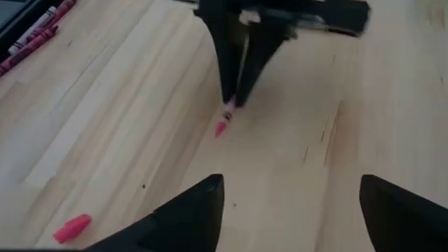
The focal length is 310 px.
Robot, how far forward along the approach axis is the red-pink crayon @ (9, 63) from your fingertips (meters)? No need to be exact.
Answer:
about 0.25 meters
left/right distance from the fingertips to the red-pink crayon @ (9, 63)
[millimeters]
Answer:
left by 304 millimeters
